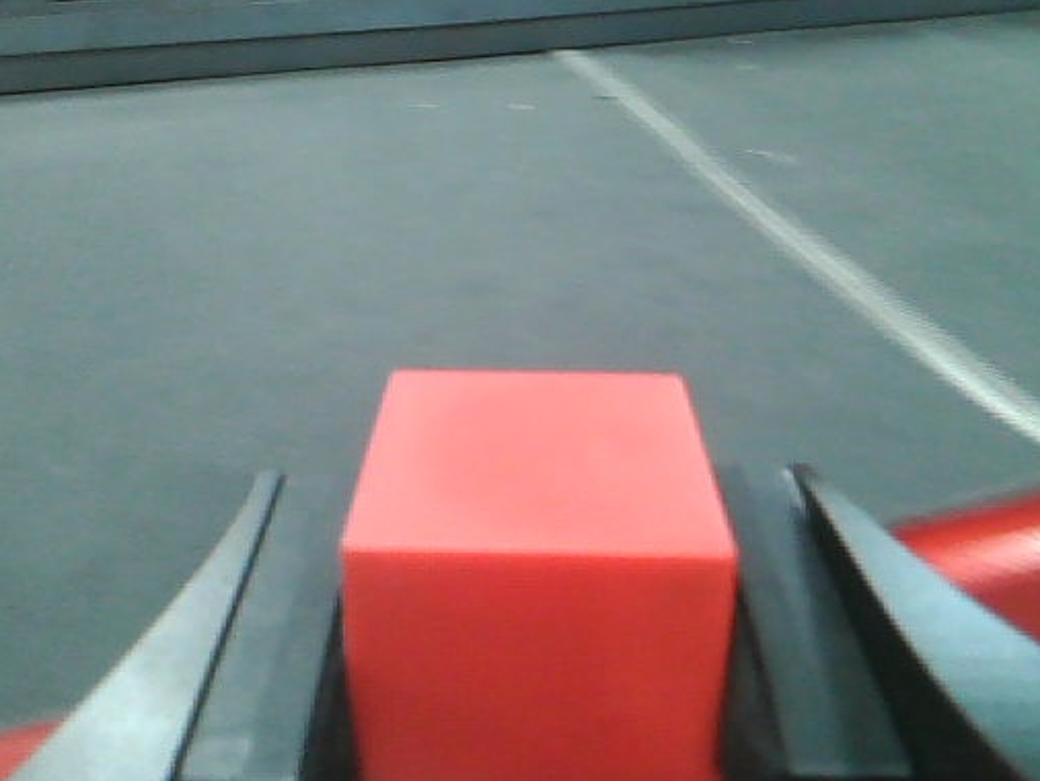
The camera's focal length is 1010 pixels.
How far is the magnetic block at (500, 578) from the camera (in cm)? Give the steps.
Real size ≈ 3.4 cm
Edge pixels: (344, 578), (736, 578)
Apparent size = 736 - 344 = 392 px
Depth = focal length × real size / apparent size = 1010 × 3.4 / 392 = 8.8 cm
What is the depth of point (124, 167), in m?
0.951
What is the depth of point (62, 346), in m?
0.633
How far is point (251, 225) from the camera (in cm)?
80.2
